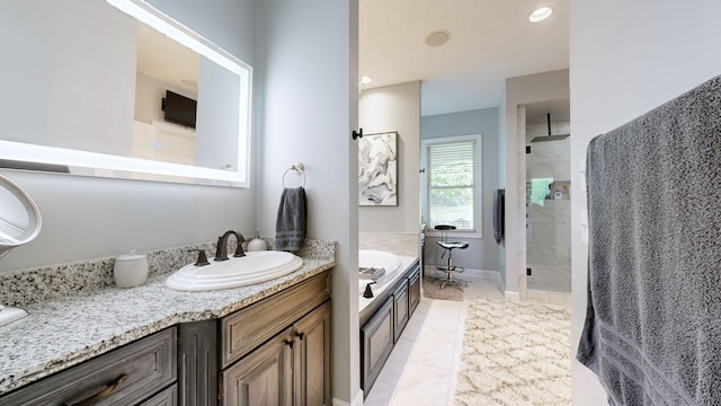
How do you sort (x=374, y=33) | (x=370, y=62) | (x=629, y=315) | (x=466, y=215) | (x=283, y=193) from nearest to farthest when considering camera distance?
1. (x=629, y=315)
2. (x=283, y=193)
3. (x=374, y=33)
4. (x=370, y=62)
5. (x=466, y=215)

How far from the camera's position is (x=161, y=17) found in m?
1.19

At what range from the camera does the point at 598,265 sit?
760 millimetres

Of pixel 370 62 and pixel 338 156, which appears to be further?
pixel 370 62

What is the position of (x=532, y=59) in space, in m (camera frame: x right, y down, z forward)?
(1.88, -1.57, 2.80)

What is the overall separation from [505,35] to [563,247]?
8.82 ft

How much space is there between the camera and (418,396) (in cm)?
165

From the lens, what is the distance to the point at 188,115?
135 cm

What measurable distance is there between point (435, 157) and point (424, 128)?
58cm

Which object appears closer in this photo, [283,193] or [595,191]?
[595,191]

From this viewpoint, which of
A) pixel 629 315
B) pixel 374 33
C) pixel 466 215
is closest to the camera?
pixel 629 315

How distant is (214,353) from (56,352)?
37 cm

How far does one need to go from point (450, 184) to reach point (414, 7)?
9.61 ft

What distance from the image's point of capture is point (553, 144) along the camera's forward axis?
11.1ft

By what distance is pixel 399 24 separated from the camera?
7.41 ft

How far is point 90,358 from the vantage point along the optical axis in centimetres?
59

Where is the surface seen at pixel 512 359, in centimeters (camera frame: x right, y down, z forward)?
(120, 123, 202)

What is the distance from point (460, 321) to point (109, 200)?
290 centimetres

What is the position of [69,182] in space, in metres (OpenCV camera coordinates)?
(-1.05, -0.08, 0.92)

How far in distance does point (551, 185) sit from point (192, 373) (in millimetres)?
4096

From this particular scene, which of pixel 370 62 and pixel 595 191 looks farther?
pixel 370 62

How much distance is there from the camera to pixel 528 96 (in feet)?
10.3

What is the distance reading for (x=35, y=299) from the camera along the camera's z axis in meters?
0.82
